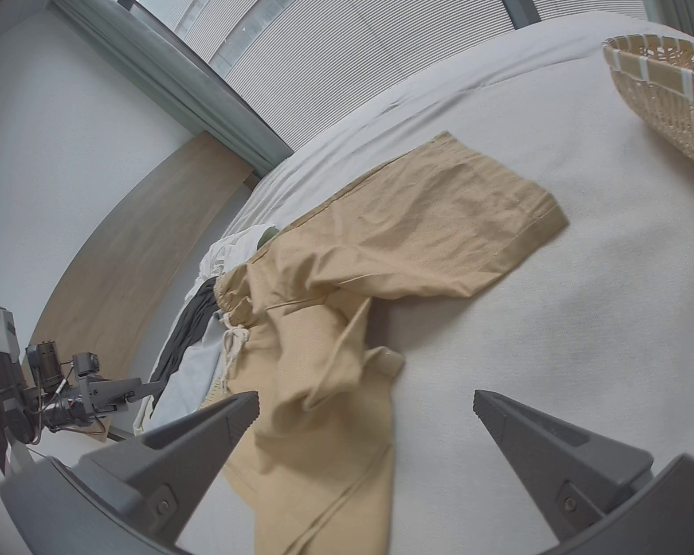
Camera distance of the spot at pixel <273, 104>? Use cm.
106.0 centimetres
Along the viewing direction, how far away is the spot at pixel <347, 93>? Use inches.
37.7 inches
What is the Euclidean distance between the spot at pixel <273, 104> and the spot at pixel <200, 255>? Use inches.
34.8 inches
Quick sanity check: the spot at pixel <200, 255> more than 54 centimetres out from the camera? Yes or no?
yes
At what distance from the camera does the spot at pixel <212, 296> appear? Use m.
0.452 metres
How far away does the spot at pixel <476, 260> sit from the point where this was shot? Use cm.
14.7 centimetres
